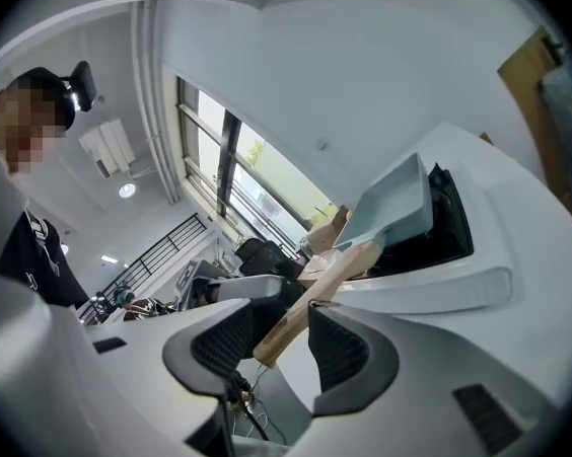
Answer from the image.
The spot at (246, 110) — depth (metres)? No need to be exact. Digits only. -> 1.40
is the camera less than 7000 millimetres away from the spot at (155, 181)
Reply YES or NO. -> YES
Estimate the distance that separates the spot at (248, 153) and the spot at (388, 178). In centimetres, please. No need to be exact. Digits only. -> 240
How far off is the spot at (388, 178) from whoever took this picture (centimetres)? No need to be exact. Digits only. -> 28
